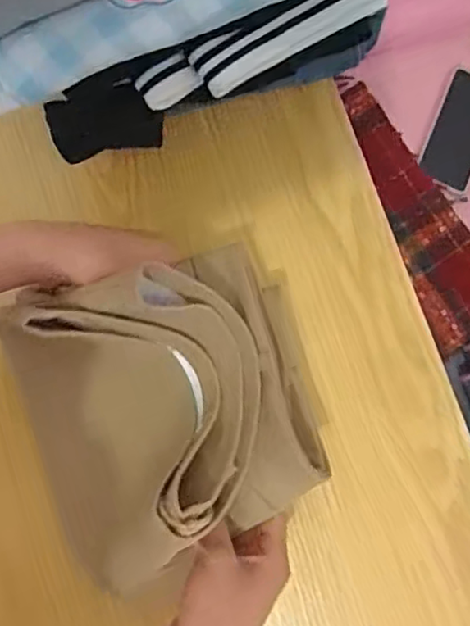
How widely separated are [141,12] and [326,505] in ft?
1.19

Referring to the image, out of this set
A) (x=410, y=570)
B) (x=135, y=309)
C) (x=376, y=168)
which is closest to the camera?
(x=135, y=309)

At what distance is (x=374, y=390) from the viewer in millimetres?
481

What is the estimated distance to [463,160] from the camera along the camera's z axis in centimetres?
81.8

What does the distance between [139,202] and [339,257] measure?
0.576 feet

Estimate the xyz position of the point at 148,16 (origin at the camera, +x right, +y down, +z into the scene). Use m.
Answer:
(-0.046, -0.158, 0.324)

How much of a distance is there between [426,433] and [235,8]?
1.078 ft

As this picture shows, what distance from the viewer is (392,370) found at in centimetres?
48.1

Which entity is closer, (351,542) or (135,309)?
(135,309)

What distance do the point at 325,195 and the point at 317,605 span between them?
1.023 ft

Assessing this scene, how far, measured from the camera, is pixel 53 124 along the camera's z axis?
0.43 metres

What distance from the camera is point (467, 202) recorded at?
81.5cm

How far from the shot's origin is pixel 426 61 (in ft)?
2.71

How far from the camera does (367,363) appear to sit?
19.05 inches

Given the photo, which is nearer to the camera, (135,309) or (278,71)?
(135,309)

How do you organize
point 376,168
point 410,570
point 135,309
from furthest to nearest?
1. point 376,168
2. point 410,570
3. point 135,309

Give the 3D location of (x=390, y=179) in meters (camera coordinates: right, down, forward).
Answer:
(0.192, -0.164, 0.752)

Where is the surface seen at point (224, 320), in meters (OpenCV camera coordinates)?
(-0.007, 0.005, 0.401)

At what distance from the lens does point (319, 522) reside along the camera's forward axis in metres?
0.47

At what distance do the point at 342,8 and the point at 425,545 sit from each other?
381 millimetres

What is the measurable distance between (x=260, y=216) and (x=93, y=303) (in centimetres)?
17.4

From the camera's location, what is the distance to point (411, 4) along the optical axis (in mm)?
796

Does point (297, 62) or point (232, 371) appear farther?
point (297, 62)
